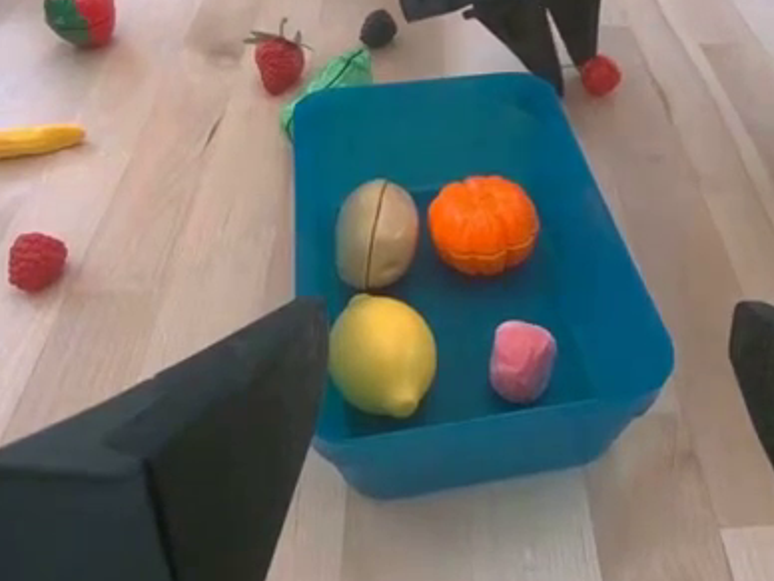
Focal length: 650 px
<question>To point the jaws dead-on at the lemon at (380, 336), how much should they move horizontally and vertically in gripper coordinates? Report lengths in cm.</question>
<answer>The gripper should go 4.4 cm to the left and 6.8 cm down.</answer>
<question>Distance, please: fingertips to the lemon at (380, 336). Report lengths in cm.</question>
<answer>That's about 15.0 cm.</answer>
